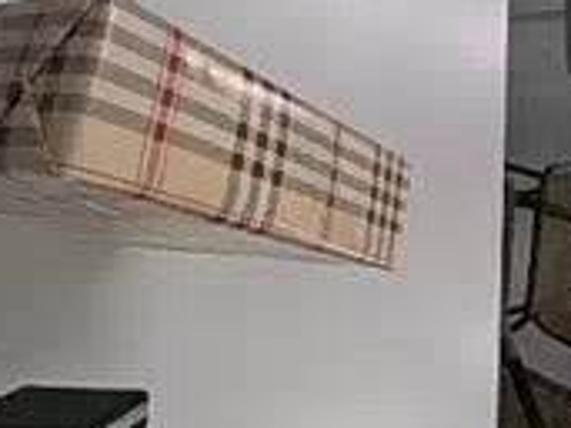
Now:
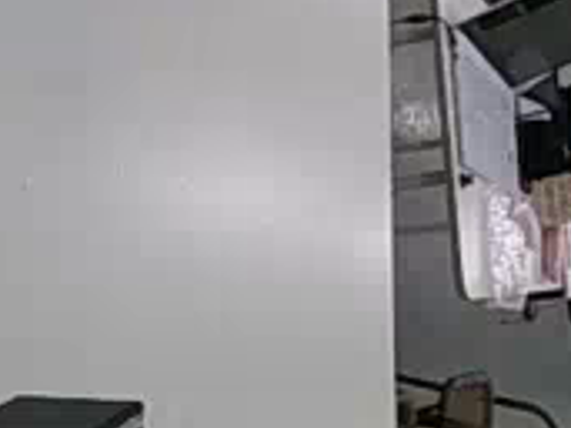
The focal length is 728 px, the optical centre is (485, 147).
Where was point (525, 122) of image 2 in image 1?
out of view
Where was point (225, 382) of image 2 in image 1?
[325, 94]
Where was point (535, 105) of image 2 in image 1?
out of view
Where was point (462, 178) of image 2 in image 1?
out of view
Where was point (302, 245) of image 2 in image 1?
out of view
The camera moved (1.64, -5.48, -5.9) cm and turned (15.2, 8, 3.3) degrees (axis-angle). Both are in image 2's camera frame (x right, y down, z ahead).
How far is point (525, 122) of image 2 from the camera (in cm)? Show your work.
Match in image 1: out of view, so can't triangulate
Depth by eye ≈ 165.0 cm
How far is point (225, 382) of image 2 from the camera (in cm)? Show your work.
Match in image 1: (325, 94)
Lens distortion: small
With the camera's turn undone = (325, 94) rotated by (-15.2, -8, -3.3) degrees = (213, 304)
Disparity in y = 304 − 382 = -78 px
Pixels from centre = 304 − 147 = 157 px
Depth = (focal length × move down − pixels from centre × move ahead) ÷ disparity = (728 × (-5.48) − 157 × (-5.9)) ÷ (-78) = (-3989.44 − (-926.3)) ÷ (-78) = -3063.14 ÷ (-78) = 39.3 cm
